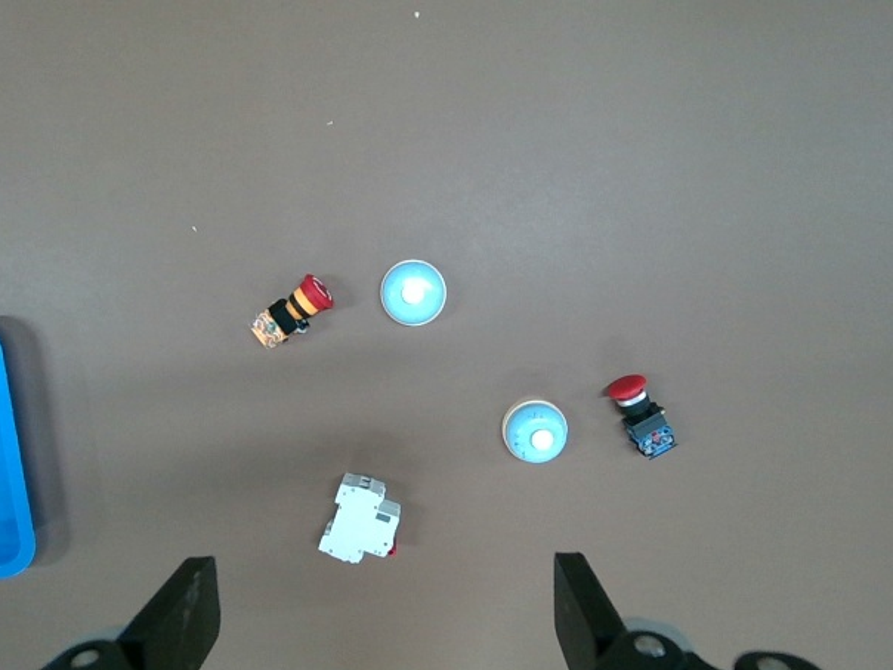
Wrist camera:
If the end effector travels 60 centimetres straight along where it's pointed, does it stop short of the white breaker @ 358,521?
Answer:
nope
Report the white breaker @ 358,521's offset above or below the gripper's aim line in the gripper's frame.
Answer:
14.5 centimetres down
